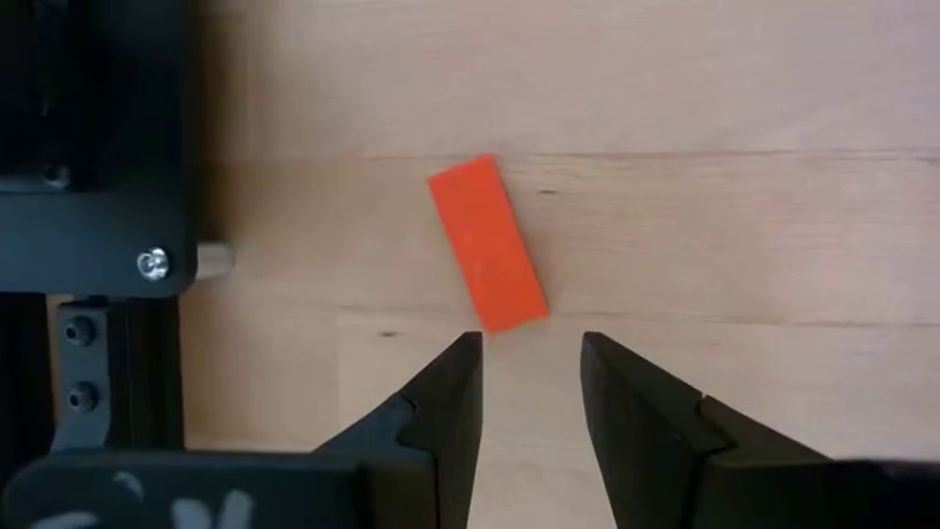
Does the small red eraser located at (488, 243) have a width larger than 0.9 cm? Yes
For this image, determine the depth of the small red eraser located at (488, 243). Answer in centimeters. The small red eraser located at (488, 243) has a depth from the camera of 14.2 cm.
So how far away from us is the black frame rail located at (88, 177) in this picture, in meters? The black frame rail located at (88, 177) sits 0.135 m from the camera.
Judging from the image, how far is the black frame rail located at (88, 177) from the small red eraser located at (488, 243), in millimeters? A string stretched from the black frame rail located at (88, 177) to the small red eraser located at (488, 243) would measure 116 mm.
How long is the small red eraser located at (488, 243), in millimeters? The actual length of the small red eraser located at (488, 243) is close to 51 mm.
